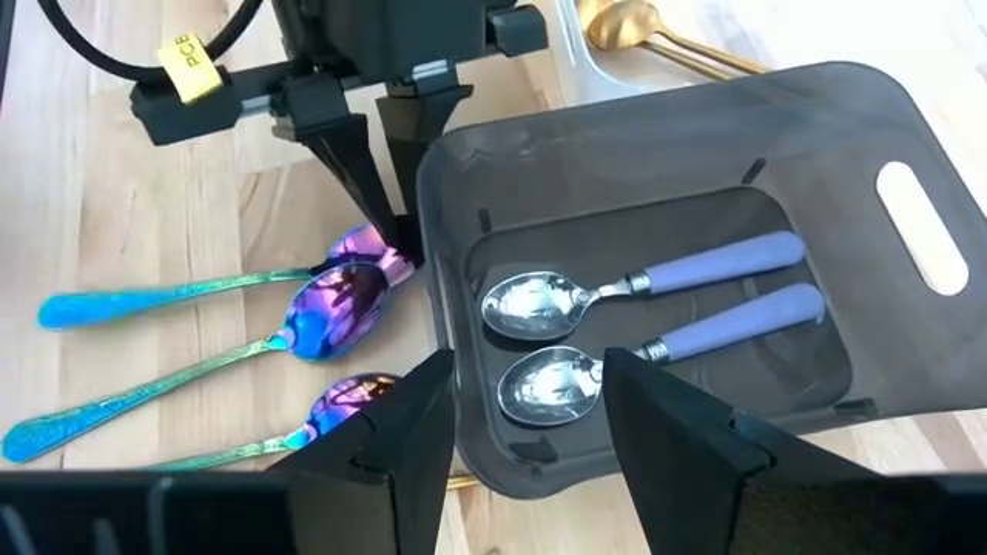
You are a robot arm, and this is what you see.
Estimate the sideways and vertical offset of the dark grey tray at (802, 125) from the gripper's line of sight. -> You point straight at the dark grey tray at (802, 125) after moving 13.2 cm right and 4.2 cm up.
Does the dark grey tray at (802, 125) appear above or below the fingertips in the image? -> In the image, the dark grey tray at (802, 125) is above the fingertips.
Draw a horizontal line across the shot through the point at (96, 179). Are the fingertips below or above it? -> In the shot, the fingertips are below the point at (96, 179).
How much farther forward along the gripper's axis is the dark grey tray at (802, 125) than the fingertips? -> Along the gripper's pointing direction, the dark grey tray at (802, 125) lies ahead of the fingertips by 14.0 cm.
